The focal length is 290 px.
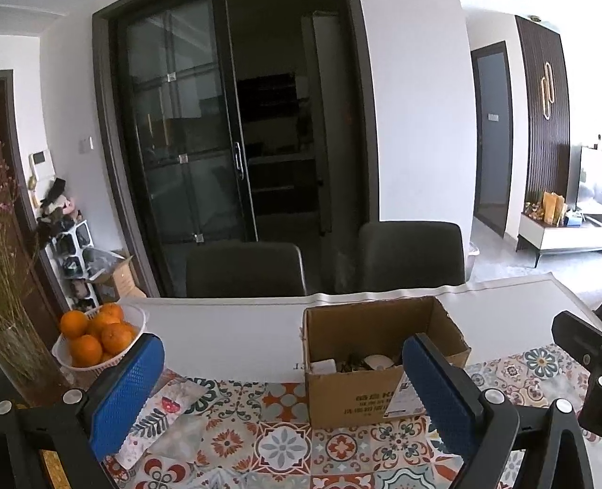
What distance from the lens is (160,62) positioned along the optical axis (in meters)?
1.321

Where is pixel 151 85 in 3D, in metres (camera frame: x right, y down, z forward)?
(-0.877, -0.968, 1.378)

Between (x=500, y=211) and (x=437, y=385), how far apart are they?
4.085m

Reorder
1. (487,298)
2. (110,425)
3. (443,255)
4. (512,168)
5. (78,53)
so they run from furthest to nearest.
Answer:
(512,168), (78,53), (443,255), (487,298), (110,425)

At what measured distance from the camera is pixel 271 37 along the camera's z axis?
94.37 inches

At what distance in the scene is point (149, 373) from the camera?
0.095m

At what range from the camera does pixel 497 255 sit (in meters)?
2.377

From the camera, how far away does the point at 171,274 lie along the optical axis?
6.328 feet

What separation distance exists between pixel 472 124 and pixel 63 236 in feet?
8.563

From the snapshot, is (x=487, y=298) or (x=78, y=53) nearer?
(x=487, y=298)

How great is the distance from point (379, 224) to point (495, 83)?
335.2cm

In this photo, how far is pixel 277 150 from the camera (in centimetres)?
281.3

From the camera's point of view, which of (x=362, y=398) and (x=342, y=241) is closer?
(x=362, y=398)

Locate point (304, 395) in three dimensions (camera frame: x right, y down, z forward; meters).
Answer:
(0.009, 0.277, 0.482)

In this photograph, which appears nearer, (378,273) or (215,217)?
(378,273)

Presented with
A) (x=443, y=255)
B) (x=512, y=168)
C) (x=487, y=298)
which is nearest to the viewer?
(x=487, y=298)

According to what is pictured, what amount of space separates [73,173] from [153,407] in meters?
1.866

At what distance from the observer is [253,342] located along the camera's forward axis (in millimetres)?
632

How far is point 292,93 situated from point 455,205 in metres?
1.886

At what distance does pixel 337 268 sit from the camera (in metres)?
1.941

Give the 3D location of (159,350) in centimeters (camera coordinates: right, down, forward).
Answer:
(-5.9, 4.4, 10.5)

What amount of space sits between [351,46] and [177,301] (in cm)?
150.3

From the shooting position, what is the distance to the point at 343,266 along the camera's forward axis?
1.933 metres
